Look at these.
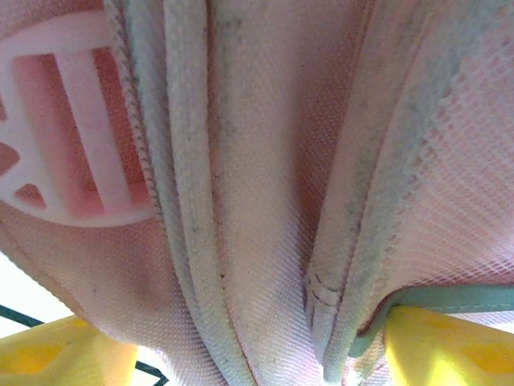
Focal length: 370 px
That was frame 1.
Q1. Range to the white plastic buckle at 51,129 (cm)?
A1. About 6.5 cm.

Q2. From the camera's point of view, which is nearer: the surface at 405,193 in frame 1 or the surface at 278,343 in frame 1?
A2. The surface at 405,193 in frame 1.

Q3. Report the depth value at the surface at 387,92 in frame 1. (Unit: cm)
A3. About 6.3 cm.

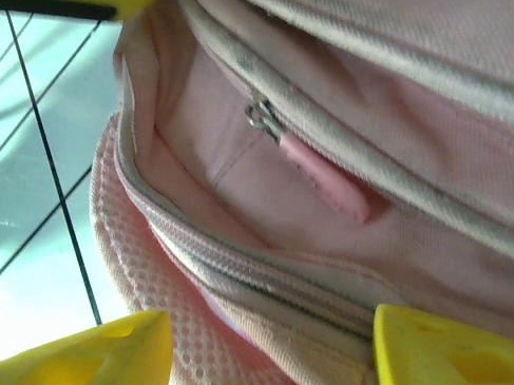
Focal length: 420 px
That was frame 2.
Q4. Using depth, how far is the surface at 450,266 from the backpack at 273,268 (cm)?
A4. About 4.3 cm.

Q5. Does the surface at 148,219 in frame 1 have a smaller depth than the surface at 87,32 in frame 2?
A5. Yes.

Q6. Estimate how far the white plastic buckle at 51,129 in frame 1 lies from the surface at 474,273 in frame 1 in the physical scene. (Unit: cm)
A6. About 9.6 cm.

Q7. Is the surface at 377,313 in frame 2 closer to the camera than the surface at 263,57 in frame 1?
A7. No.

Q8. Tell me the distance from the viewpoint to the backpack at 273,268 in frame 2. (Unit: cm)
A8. About 10.8 cm.

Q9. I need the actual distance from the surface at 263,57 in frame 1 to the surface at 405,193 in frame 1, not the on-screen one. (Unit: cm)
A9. About 3.5 cm.

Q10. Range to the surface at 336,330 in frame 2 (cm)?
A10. About 10.2 cm.

